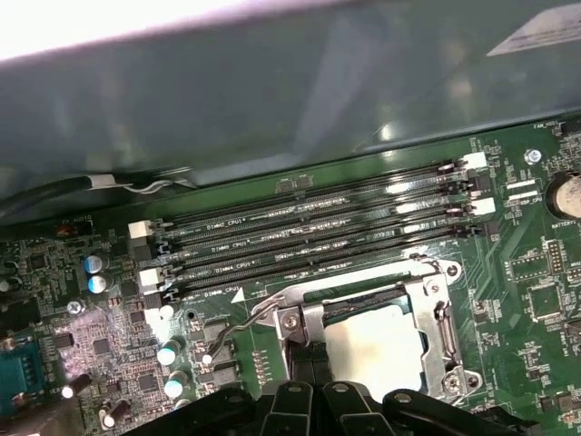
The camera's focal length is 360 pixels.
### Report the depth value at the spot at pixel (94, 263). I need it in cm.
15.6 centimetres

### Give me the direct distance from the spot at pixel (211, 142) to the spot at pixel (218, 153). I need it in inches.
0.6 inches

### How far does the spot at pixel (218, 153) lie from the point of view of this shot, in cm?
12.0 centimetres

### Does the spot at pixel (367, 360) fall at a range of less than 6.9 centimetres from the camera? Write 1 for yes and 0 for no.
0

